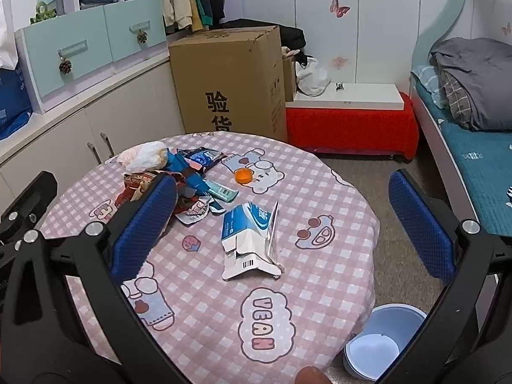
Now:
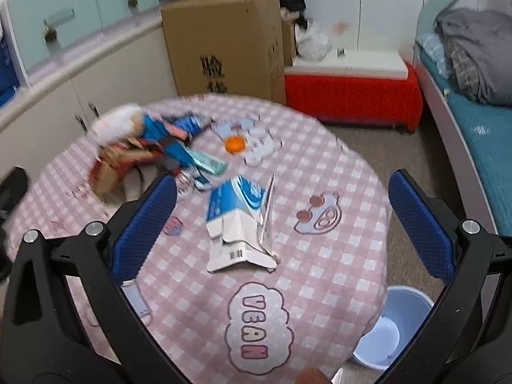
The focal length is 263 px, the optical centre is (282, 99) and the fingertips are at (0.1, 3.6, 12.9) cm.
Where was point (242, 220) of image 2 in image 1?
[252, 236]
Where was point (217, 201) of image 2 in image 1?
[230, 222]
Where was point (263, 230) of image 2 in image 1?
[269, 245]
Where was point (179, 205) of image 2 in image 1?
[195, 225]
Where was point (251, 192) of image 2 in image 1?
[259, 215]
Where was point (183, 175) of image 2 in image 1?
[200, 202]
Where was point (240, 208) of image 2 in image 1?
[250, 227]
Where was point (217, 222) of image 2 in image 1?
[230, 239]
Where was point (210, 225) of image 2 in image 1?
[225, 242]
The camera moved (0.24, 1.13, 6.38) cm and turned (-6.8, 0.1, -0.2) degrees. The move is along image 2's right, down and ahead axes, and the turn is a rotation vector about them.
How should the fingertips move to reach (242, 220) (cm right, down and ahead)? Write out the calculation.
In image 1: (252, 236)
Lens distortion: too large to triangulate
Depth by eye ≈ 24.1 cm
Right of the camera ≈ -4.0 cm
Down from the camera ≈ 12.1 cm
Offset = (right, down, depth) - fingertips = (-4.0, 12.1, 24.1) - (0.1, 3.6, 12.9) = (-4.1, 8.5, 11.2) cm
Is that point where the fingertips would close? no
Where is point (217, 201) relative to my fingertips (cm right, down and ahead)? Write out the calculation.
In image 1: (230, 222)
Lens distortion: too large to triangulate
Depth by eye ≈ 27.9 cm
Right of the camera ≈ -7.5 cm
Down from the camera ≈ 11.8 cm
Offset = (right, down, depth) - fingertips = (-7.5, 11.8, 27.9) - (0.1, 3.6, 12.9) = (-7.6, 8.2, 15.0) cm
Is that point where the fingertips would close? no
